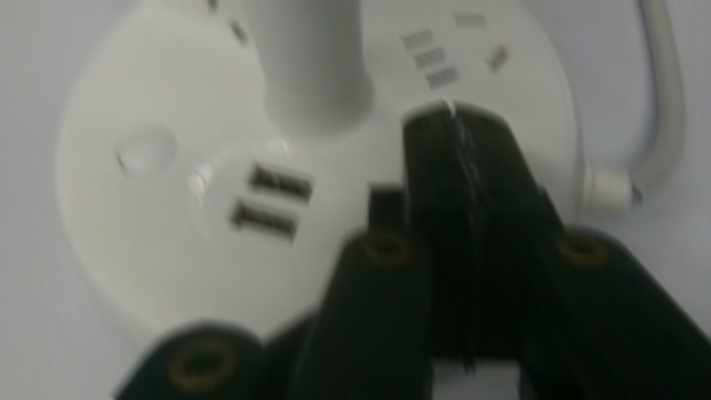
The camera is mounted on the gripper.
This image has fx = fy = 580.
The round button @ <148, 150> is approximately 1.2 cm in width.
